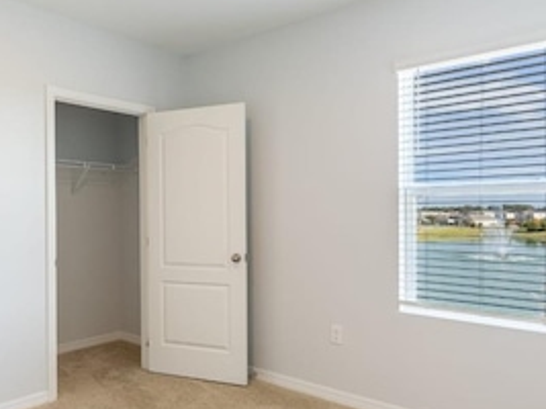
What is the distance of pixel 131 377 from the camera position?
3.91m

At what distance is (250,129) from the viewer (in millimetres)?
4032

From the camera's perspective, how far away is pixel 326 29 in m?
3.64

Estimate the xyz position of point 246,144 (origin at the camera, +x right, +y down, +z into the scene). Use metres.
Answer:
(-0.23, -0.45, 3.99)

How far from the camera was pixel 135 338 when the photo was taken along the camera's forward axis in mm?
5084

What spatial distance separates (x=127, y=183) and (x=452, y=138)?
10.6 feet

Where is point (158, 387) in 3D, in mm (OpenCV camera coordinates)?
(-843, 1311, 3713)

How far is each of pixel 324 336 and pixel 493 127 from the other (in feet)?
5.40

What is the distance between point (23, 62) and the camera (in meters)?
3.23

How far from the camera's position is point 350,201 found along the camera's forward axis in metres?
3.51

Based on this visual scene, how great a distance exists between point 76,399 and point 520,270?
278cm

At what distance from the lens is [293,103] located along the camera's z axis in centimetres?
379

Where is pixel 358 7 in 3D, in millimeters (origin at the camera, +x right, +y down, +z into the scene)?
(508, -1246, 3498)

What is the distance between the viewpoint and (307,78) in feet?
12.2

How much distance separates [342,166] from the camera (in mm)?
3547

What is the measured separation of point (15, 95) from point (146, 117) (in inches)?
43.7

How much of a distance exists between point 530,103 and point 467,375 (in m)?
1.47

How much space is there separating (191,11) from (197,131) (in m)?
0.87

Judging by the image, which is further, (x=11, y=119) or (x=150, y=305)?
(x=150, y=305)

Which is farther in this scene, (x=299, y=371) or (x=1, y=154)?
(x=299, y=371)
